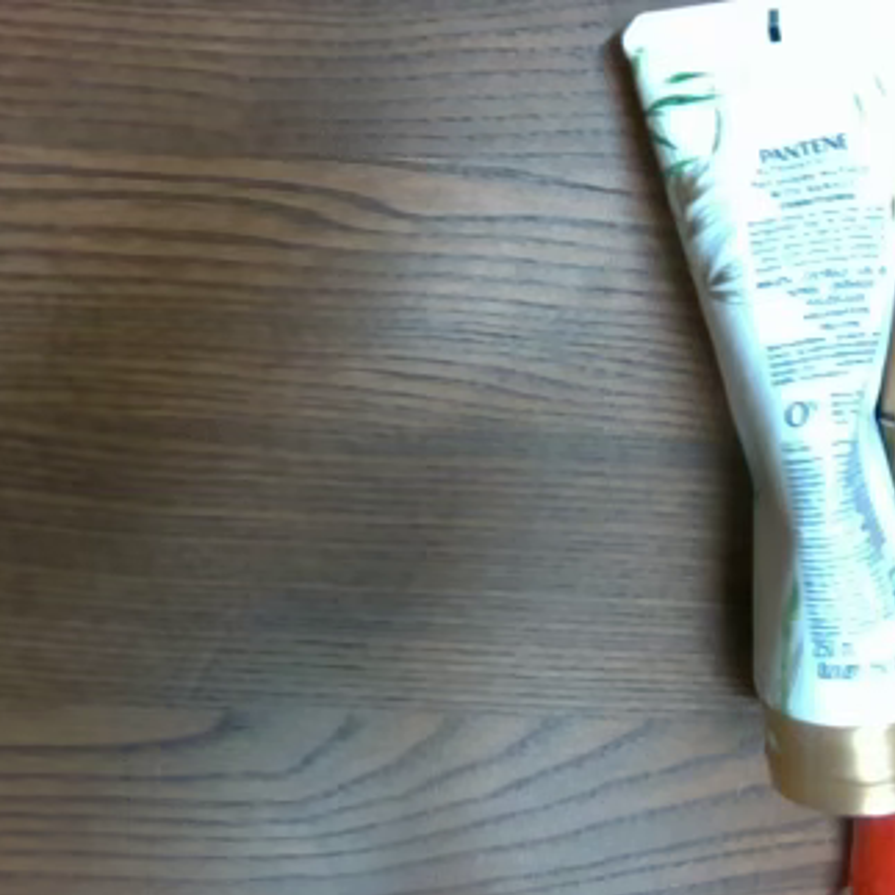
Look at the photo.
<question>left or right of the jaws: the white Pantene tube</question>
<answer>Confirmed: right.</answer>
<question>Along the gripper's pointing direction, how far is the fingertip plane from the white Pantene tube?</question>
<answer>Still 17.4 centimetres.</answer>
<question>In the hand cam, gripper up or down to aim squarely at the white Pantene tube?</question>
<answer>Up from the camera's view.</answer>
